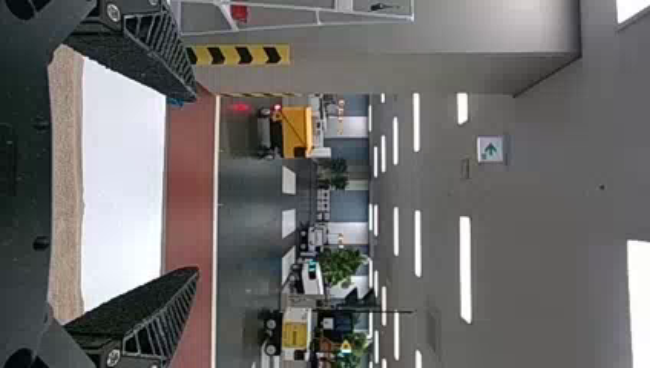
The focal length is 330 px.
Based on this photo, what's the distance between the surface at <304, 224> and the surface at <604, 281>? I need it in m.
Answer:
About 8.93 m.
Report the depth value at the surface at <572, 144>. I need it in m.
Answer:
About 2.22 m.
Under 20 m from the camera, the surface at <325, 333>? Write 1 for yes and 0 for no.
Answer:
1
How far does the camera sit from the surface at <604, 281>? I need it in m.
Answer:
About 1.94 m.
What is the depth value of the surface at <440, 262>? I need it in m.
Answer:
About 5.12 m.
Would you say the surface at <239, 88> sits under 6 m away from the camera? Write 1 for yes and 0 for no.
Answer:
1
